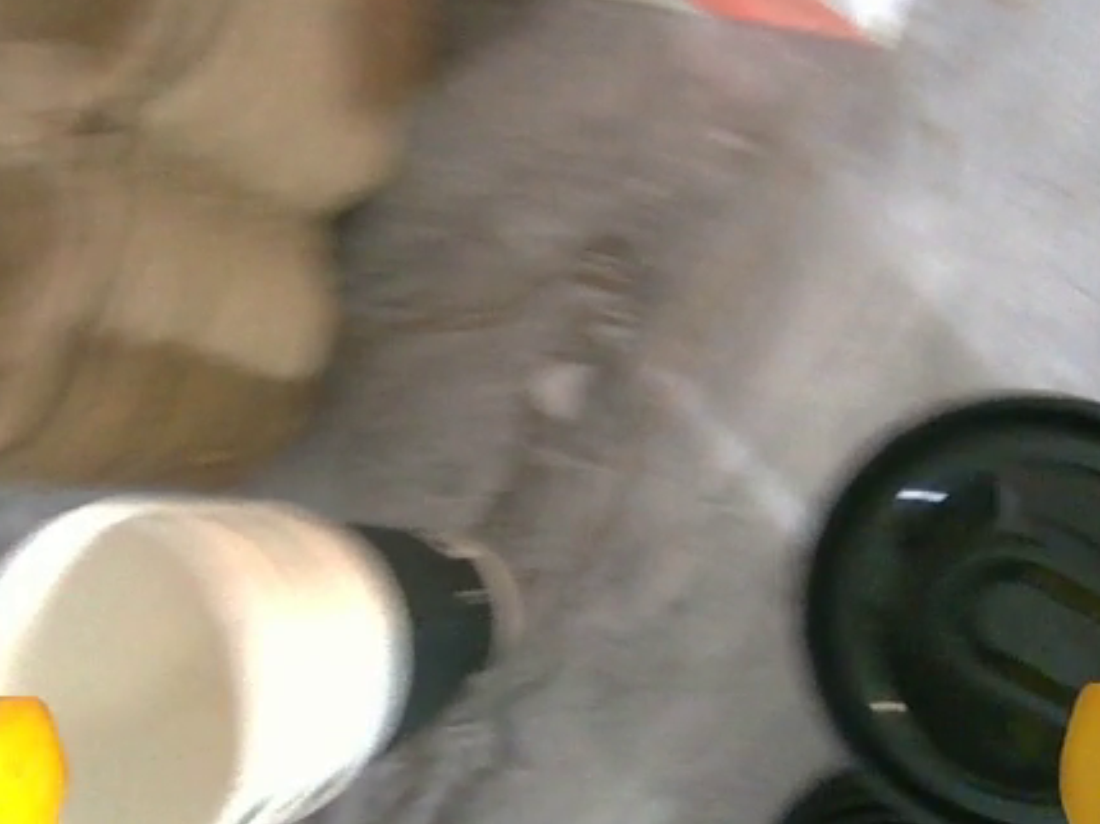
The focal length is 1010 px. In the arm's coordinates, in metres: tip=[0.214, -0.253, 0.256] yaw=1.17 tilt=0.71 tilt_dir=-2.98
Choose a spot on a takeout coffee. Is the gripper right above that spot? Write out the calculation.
Takeout coffee: pixel (1042, 612)
Spot straight below the gripper: (812, 614)
Gap right in the picture ~ 0.044 m
Gap up in the picture ~ 0.002 m
Picture right, in the arm's axes = (cos(yaw), sin(yaw)) = (cos(1.17), sin(1.17)) = (0.390, 0.921)
Picture up, in the arm's axes = (-sin(yaw), cos(yaw)) = (-0.921, 0.390)
Move = gap right * picture right + gap up * picture up = 0.044 * (0.390, 0.921) + 0.002 * (-0.921, 0.390) = (0.015, 0.041) m
Goal = tip + move = (0.214, -0.253) + (0.015, 0.041) = (0.229, -0.212) m
Distance to move = sqrt(0.015**2 + 0.041**2) = 0.044 m
Lined up (within 0.02 m)? 0.044 >= 0.02, so no
